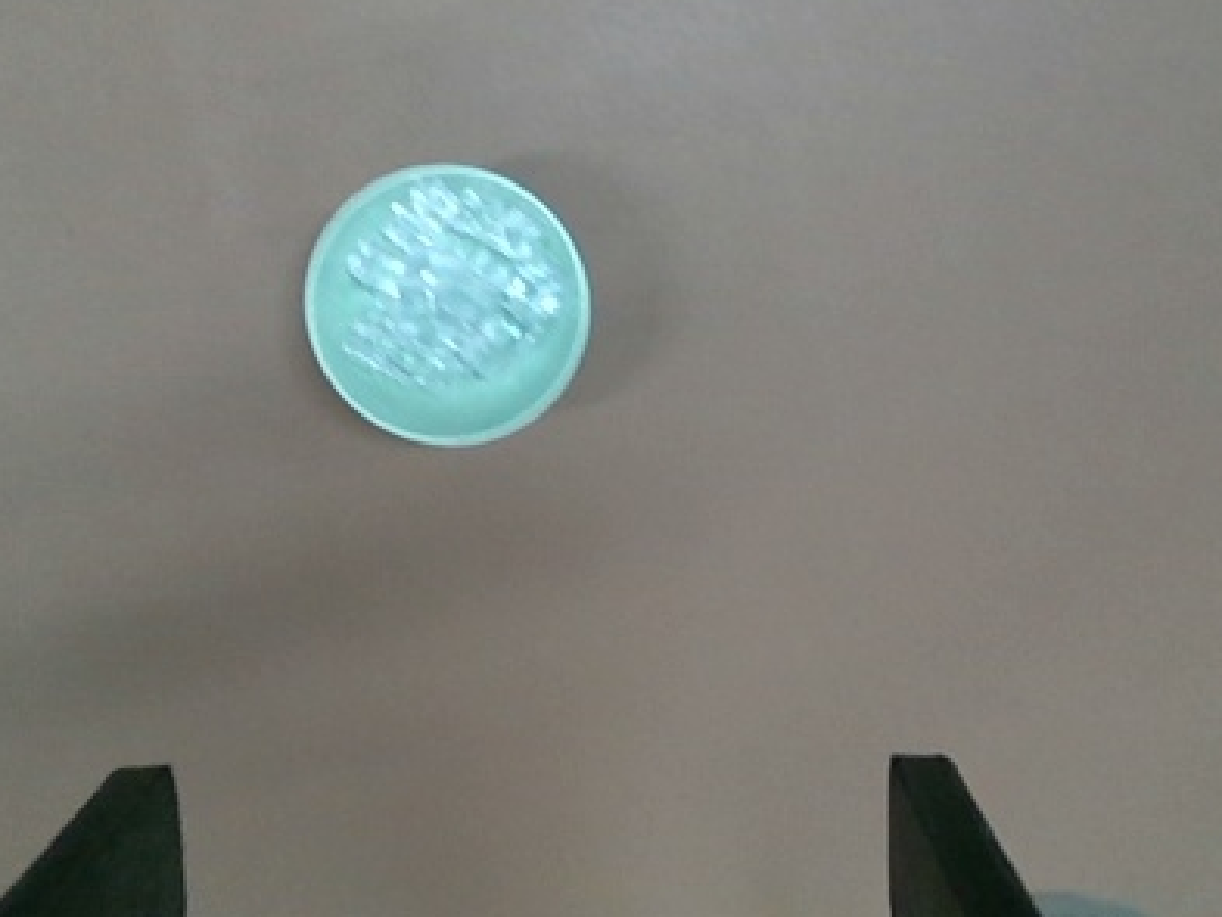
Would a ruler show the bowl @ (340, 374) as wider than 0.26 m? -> No.
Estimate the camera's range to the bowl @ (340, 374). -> It's 59.8 cm away.
